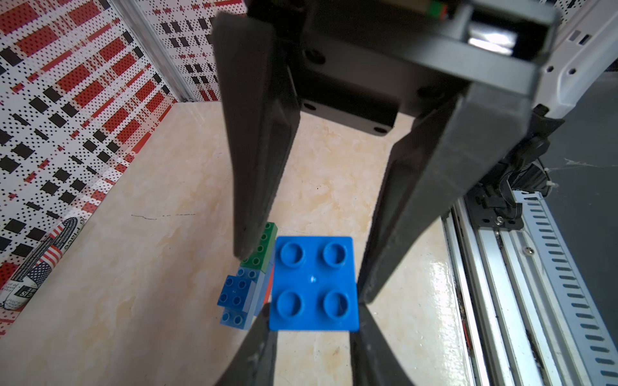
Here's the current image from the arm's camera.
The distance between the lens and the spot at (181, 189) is 476 mm.
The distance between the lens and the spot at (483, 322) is 289 mm.
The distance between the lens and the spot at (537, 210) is 345 mm.
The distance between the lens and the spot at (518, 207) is 320 mm.
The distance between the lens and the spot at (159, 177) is 504 mm.
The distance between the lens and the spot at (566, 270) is 300 mm.
